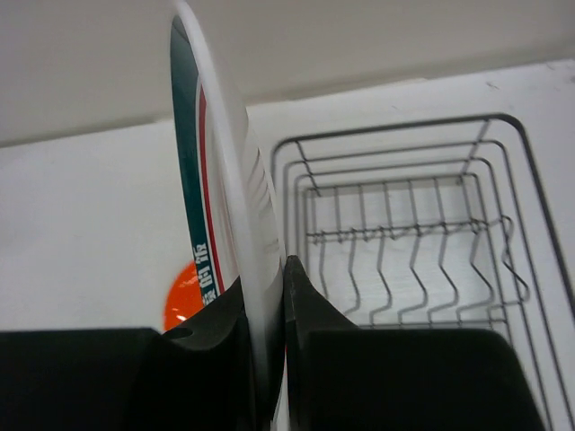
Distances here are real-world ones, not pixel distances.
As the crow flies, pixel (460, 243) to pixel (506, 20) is 28cm.
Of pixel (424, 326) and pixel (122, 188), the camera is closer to pixel (424, 326).
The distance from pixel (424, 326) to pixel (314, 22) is 37cm.
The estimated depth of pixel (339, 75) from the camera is 50cm.
